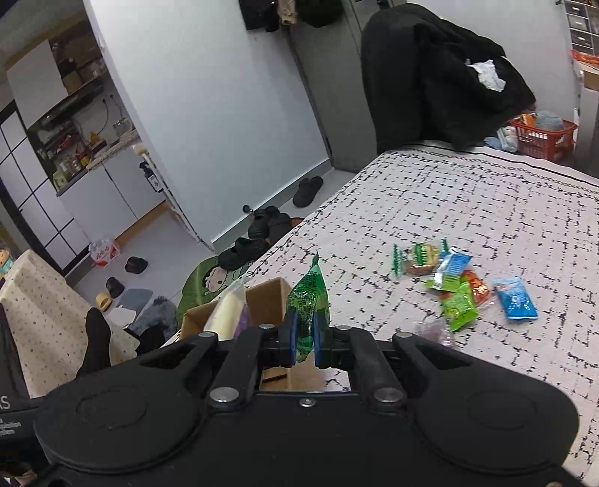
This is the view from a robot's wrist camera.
what depth is pixel (420, 265) at
In centimetres, please. No need to be exact.
36 cm
distance from pixel (420, 265) to pixel (524, 227), in centimetres? No need to be exact.
19 cm
Pixel (305, 81) — depth, in centimetres? No need to be exact.
141 cm
Estimate depth: pixel (98, 350). In centimetres, please. No need to be exact.
53 cm
